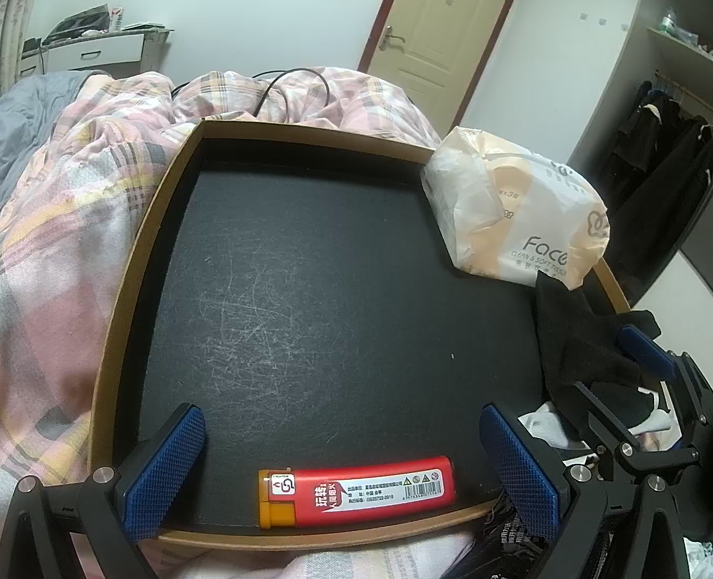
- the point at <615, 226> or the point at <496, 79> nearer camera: point at <615, 226>
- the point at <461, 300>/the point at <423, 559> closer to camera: point at <423, 559>
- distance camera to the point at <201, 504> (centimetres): 8.2
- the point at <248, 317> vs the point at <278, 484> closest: point at <278, 484>
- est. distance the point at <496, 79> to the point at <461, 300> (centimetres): 244.0
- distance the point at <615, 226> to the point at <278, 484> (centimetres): 120.2
